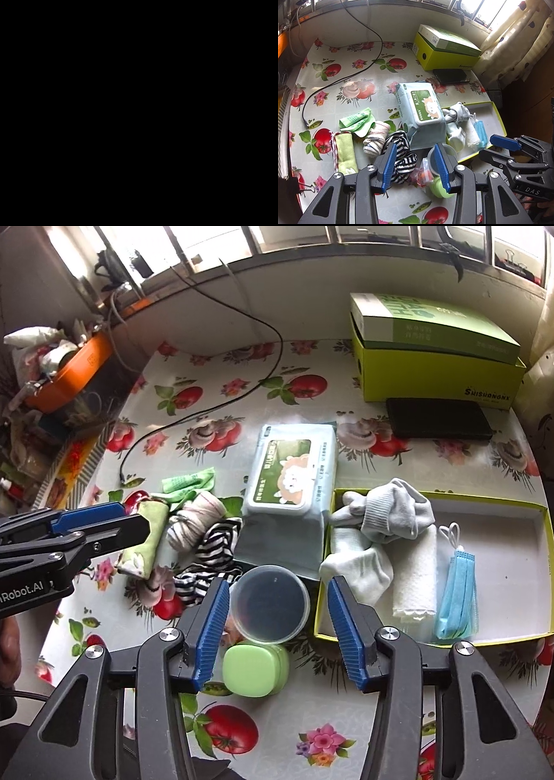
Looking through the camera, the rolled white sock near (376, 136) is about 22.7 cm away.
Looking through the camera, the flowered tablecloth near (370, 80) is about 33.8 cm away.
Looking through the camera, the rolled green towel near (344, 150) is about 20.6 cm away.
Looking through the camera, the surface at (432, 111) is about 26.2 cm away.
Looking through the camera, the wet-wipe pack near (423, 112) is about 25.4 cm away.
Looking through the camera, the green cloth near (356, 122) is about 25.6 cm away.
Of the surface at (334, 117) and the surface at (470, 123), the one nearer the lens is the surface at (334, 117).
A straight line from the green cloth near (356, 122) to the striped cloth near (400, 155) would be 13.3 cm long.
